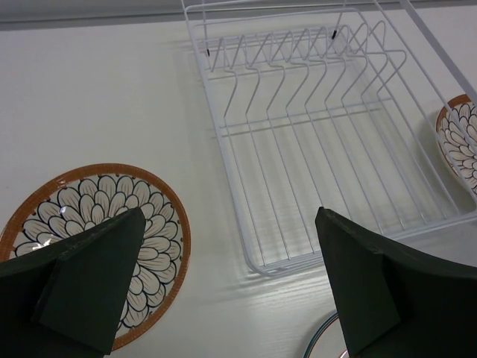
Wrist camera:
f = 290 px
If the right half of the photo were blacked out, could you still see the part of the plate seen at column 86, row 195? yes
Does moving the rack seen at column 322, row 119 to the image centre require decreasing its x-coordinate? yes
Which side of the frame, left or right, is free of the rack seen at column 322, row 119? left
